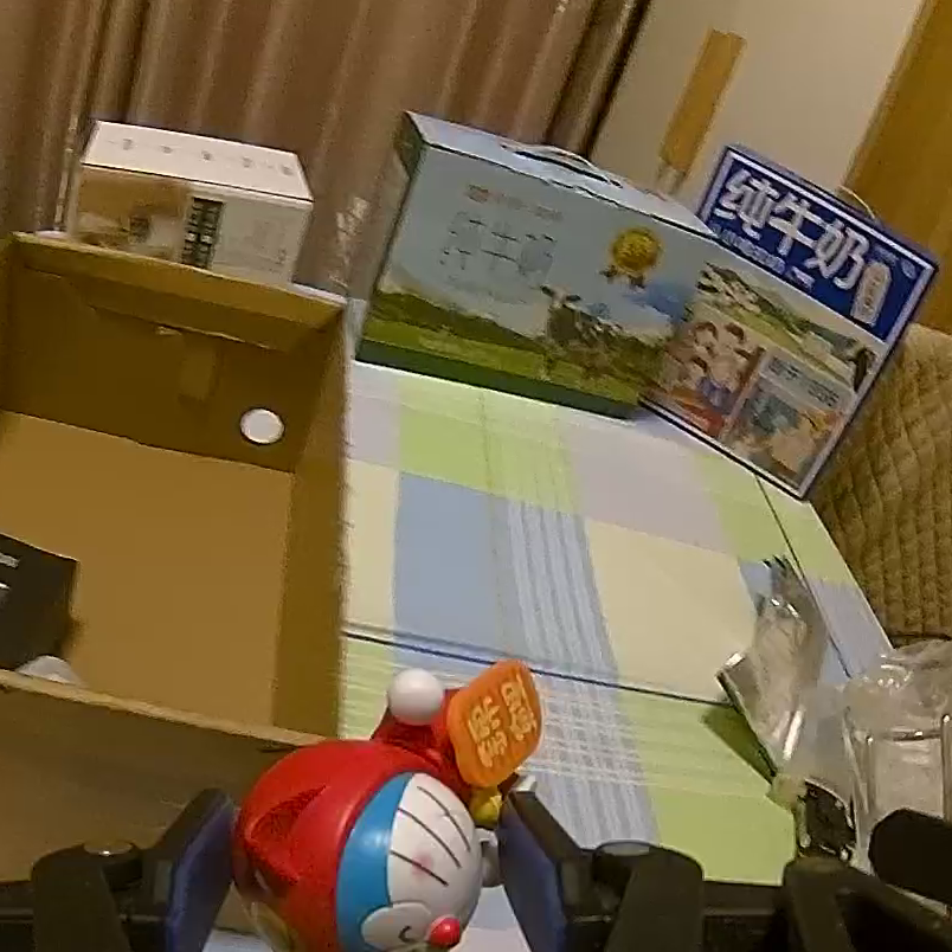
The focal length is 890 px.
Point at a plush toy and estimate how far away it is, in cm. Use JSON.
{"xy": [357, 840], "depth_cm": 12.7}
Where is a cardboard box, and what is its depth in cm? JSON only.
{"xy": [68, 401], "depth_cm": 53.9}
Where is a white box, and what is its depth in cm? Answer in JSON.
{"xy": [218, 204], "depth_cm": 61.3}
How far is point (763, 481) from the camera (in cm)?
80.9
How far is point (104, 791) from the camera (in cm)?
27.0
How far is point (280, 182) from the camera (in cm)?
63.9
